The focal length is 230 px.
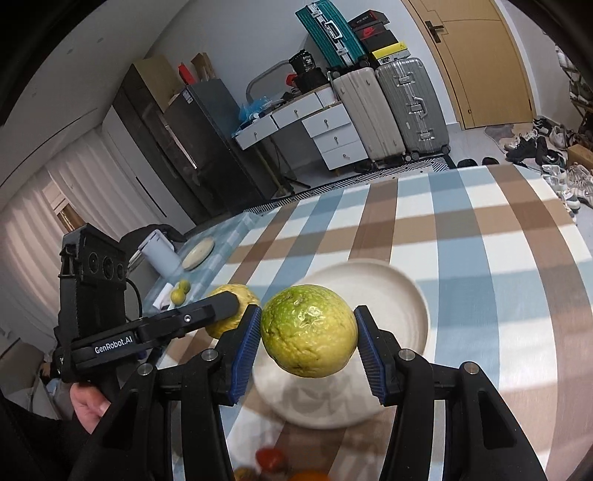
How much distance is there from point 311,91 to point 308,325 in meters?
1.829

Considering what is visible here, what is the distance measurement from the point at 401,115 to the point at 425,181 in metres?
1.364

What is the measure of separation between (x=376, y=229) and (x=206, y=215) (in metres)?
3.011

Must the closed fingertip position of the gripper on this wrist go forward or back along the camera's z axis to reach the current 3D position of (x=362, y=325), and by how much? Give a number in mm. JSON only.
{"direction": "back", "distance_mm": 31}

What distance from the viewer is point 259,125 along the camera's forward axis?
5.526 ft

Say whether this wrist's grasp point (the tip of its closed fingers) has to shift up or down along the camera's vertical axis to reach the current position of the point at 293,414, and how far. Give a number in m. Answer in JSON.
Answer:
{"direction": "down", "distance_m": 0.110}

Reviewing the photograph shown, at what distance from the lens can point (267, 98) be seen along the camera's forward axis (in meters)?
1.839

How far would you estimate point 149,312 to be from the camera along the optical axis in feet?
2.746

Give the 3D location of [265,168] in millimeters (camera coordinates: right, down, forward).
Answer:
(-442, -918, 2257)

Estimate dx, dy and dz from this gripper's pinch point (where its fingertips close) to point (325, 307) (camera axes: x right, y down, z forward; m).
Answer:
(0.007, -0.013, -0.028)

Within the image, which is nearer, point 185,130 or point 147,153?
point 185,130

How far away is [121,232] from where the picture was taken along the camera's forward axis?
8.364 feet

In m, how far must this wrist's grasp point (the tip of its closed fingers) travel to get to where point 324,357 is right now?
0.038

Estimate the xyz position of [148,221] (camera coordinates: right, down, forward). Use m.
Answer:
(-2.536, -0.547, 2.958)

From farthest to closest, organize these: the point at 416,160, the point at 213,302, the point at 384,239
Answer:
the point at 416,160, the point at 384,239, the point at 213,302

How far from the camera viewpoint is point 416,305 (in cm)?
20.7

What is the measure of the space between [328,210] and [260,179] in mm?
1942

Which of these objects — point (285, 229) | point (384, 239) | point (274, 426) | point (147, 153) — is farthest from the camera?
point (147, 153)

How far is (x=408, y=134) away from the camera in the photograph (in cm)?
140.7

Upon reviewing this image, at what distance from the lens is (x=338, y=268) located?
29.2cm

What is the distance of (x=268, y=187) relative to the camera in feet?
7.551

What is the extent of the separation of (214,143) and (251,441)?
231.1 cm

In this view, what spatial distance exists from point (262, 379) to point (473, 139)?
7.502ft

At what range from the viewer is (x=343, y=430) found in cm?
15.8

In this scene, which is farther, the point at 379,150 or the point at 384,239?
the point at 379,150

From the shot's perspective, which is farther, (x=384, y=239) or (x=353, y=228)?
(x=353, y=228)

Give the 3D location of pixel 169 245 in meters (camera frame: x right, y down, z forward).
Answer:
(-0.759, -0.058, 1.092)
